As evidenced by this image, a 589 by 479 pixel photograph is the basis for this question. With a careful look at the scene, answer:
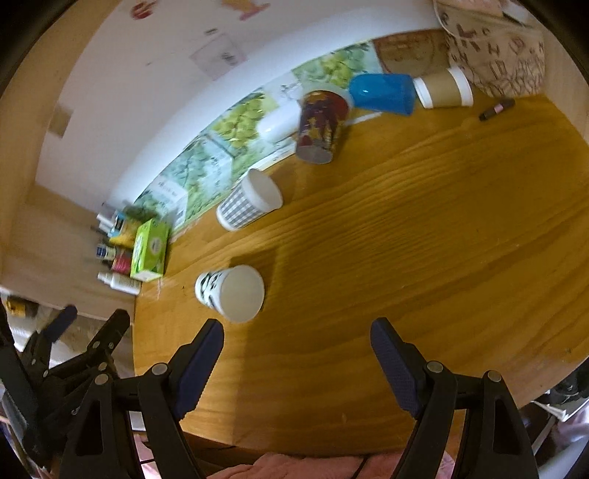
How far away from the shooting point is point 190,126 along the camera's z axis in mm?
357

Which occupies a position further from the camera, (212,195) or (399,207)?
(212,195)

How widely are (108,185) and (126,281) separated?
0.261m

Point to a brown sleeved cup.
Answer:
(445, 88)

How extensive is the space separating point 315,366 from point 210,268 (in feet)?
0.812

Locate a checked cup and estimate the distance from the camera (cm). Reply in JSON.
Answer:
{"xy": [249, 204], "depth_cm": 30.3}

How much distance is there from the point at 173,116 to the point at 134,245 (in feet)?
1.072

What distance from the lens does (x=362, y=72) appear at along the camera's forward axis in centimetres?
30.1

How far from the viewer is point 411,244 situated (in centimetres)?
23.3

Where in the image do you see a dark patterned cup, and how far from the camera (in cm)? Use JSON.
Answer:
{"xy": [322, 125], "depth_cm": 27.6}

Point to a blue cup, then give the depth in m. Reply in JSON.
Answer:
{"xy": [383, 94], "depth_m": 0.264}

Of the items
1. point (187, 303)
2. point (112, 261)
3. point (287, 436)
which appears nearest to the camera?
point (287, 436)

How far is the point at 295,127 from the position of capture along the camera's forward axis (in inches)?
14.11

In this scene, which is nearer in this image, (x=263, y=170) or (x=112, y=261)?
(x=263, y=170)

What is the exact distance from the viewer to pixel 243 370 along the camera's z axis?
0.290m

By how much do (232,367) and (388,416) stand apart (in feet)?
0.737

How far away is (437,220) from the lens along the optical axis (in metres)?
0.224

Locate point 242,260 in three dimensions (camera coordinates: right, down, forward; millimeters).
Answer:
(-86, 2, 348)

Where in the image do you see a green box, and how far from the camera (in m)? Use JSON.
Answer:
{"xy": [151, 250], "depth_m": 0.439}

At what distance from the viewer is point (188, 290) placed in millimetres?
400

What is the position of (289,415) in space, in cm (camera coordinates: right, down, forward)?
(-1.0, 19.6, 23.8)

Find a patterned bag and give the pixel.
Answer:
(493, 41)

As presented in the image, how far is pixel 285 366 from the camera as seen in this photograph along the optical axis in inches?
10.37
